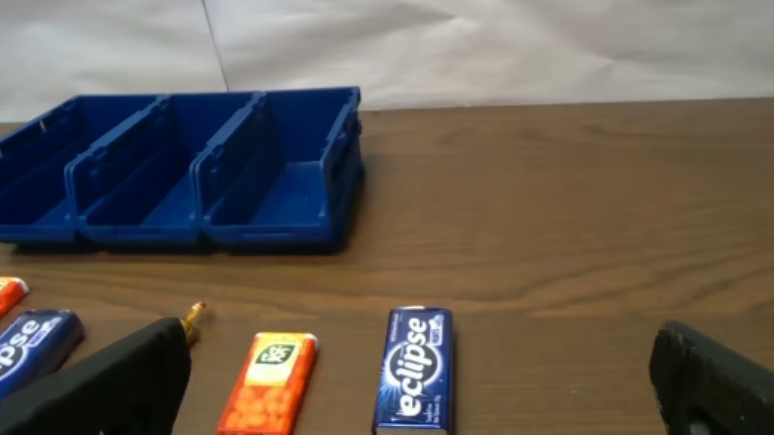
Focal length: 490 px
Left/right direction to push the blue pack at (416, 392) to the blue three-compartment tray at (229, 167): left.
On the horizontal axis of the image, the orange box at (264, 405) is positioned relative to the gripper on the left.
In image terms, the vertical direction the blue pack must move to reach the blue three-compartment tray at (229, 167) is up.
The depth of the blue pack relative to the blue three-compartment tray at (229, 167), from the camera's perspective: closer.
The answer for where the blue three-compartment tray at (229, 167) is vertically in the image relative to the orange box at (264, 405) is up.
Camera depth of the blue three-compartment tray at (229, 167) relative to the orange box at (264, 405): farther.
